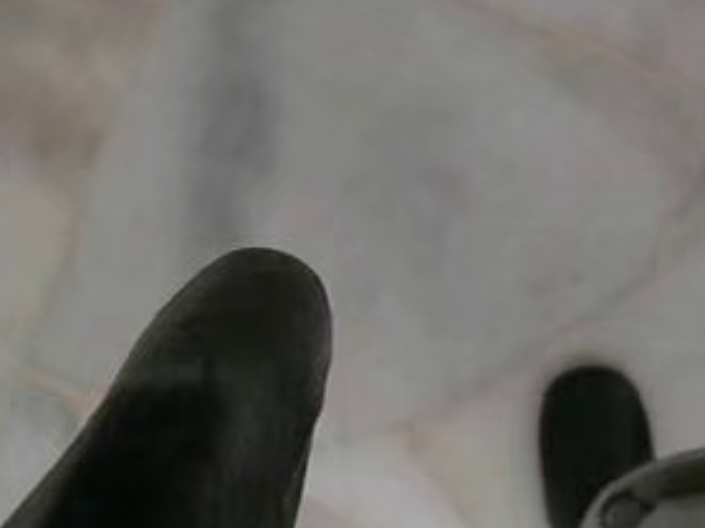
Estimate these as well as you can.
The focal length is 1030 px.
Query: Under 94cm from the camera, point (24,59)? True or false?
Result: true
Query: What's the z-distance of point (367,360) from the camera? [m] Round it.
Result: approximately 0.65m
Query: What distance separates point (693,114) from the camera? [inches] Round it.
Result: approximately 24in
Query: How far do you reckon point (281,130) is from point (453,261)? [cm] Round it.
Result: approximately 14cm
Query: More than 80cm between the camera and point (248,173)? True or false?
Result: false
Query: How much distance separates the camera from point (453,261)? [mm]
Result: approximately 640mm
